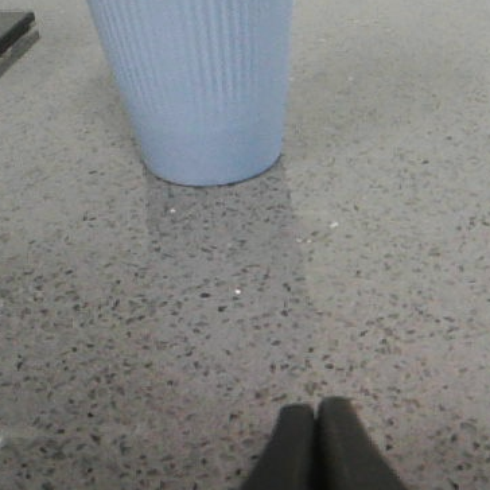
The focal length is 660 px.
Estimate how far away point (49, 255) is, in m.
0.219
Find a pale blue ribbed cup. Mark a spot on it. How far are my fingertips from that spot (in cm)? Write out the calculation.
Where the fingertips would meet: pixel (322, 450), depth ≈ 11.7 cm
Pale blue ribbed cup: pixel (193, 32), depth ≈ 20.5 cm
Forward = object depth - fingertip depth = 20.5 - 11.7 = 8.8 cm
Right of the fingertips ≈ -4.0 cm
Down from the fingertips ≈ -10.6 cm
Distance = sqrt(forward^2 + right^2 + down^2) = sqrt(8.8^2 + (-4.0)^2 + (-10.6)^2) = 14.3 cm
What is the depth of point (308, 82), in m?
0.341
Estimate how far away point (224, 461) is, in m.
0.154
